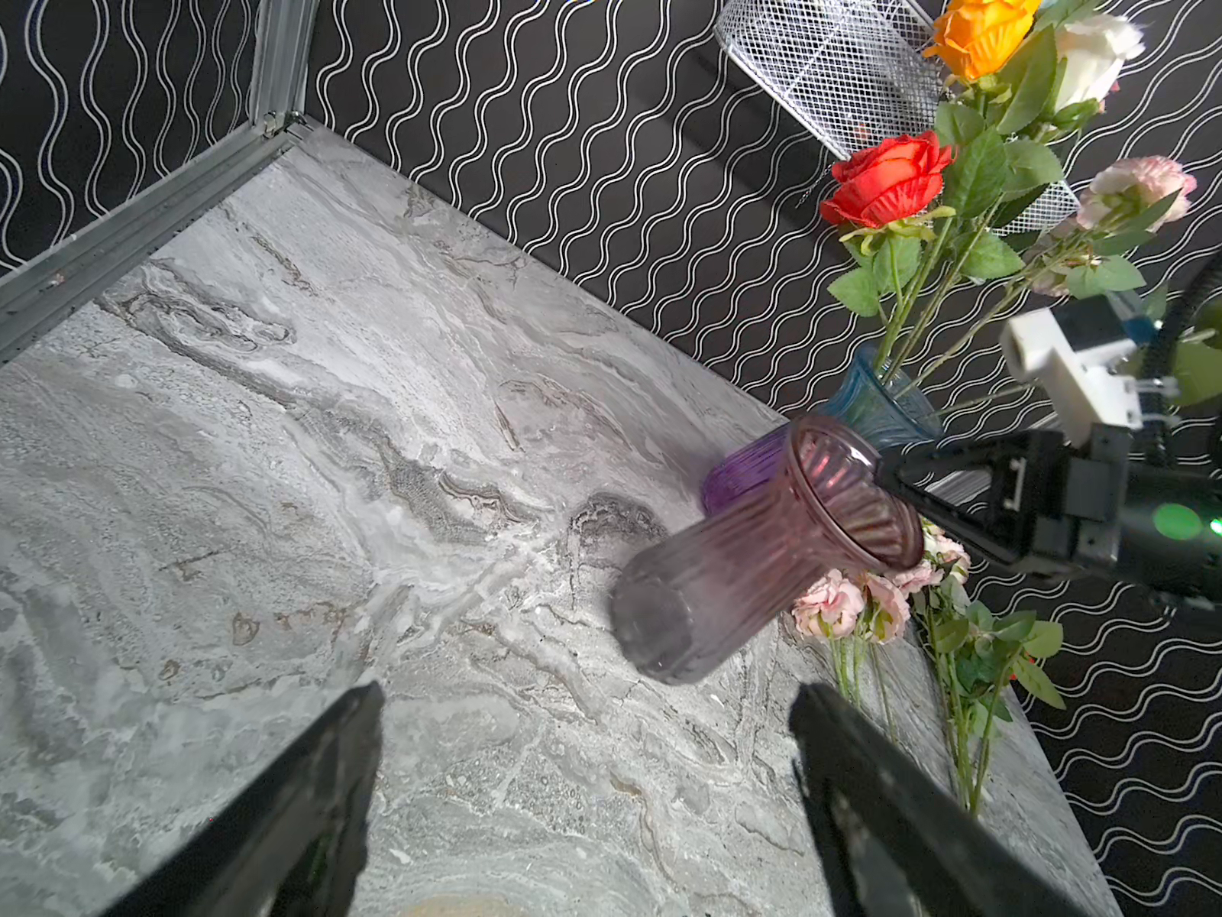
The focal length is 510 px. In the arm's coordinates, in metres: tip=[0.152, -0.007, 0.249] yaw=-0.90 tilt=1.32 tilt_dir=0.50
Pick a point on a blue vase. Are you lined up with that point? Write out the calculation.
Blue vase: pixel (877, 406)
Going straight down, the gripper lands at: (310, 890)
Error right in the image ≈ 0.301 m
Error up in the image ≈ 0.292 m
Image right, in the arm's axes = (cos(yaw), sin(yaw)) = (cos(-0.90), sin(-0.90)) = (0.622, -0.783)
Image up, in the arm's axes = (-sin(yaw), cos(yaw)) = (0.783, 0.622)
Move = error right * image right + error up * image up = 0.301 * (0.622, -0.783) + 0.292 * (0.783, 0.622) = (0.416, -0.054) m
Goal = tip + move = (0.152, -0.007) + (0.416, -0.054) = (0.568, -0.061) m
Length of the move = sqrt(0.416^2 + (-0.054)^2) = 0.419 m
Lined up (within 0.02 m)? 0.419 >= 0.02, so no
